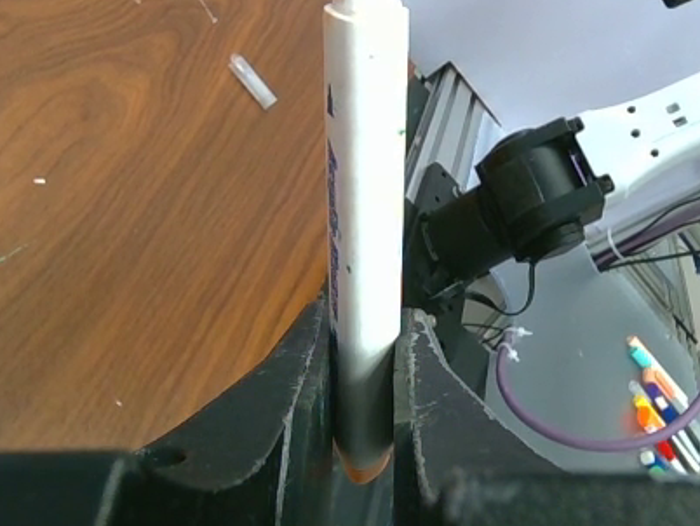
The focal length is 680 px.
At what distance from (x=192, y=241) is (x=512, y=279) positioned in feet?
1.163

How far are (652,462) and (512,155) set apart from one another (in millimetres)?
386

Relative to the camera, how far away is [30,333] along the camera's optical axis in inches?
11.74

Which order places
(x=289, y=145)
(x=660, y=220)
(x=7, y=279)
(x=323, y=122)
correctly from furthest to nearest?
(x=660, y=220) > (x=323, y=122) > (x=289, y=145) > (x=7, y=279)

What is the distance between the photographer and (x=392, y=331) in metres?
0.123

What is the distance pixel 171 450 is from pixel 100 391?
0.820 feet

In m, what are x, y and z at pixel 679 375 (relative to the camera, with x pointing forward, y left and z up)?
(0.869, -0.433, -0.148)

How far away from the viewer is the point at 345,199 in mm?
104

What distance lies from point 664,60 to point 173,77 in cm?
52.6

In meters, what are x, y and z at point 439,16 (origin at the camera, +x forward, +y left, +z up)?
(0.721, -0.098, 0.270)

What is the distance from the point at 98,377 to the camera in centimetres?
31.1

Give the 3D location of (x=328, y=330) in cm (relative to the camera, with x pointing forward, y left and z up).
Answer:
(12.8, 0.4, -1.2)

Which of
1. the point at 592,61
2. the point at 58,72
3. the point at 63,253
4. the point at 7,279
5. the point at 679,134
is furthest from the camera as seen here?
the point at 592,61

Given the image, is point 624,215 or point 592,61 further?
point 624,215

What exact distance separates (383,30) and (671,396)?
789 millimetres

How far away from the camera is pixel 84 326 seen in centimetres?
31.6

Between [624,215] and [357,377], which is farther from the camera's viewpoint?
[624,215]

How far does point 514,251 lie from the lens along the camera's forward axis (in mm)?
489

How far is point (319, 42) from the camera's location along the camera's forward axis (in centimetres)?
57.8

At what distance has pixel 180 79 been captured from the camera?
43.0cm

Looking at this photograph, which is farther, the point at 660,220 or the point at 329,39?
the point at 660,220

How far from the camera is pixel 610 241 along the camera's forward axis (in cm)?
81.9

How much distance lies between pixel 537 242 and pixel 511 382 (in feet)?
0.470
